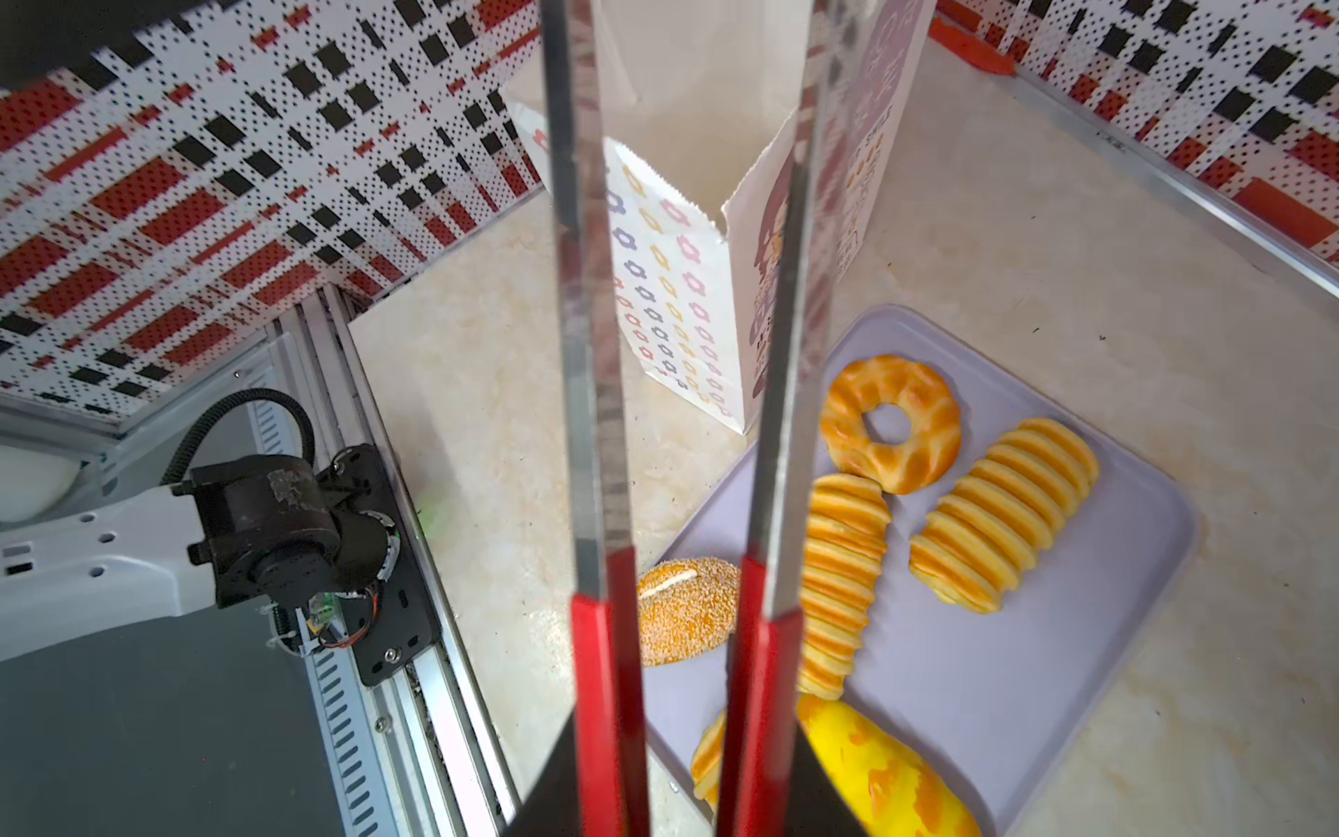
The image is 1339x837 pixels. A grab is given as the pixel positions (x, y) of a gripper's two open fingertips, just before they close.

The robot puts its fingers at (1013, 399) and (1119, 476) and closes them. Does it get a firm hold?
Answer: No

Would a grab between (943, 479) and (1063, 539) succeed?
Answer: Yes

